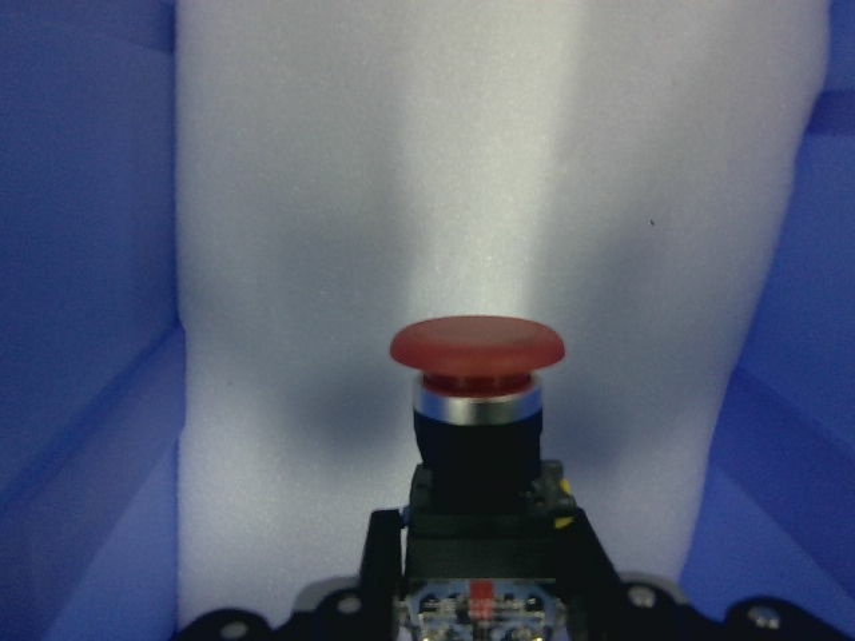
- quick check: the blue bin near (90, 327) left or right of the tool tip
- Left, no doubt.
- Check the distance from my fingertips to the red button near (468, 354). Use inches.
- Something like 2.1 inches.
